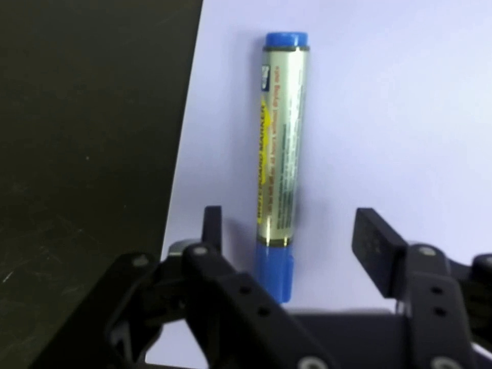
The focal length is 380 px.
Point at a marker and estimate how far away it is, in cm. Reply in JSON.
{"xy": [285, 46], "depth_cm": 15.5}
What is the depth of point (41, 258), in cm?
19.6
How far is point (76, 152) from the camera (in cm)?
17.7
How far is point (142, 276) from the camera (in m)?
0.107
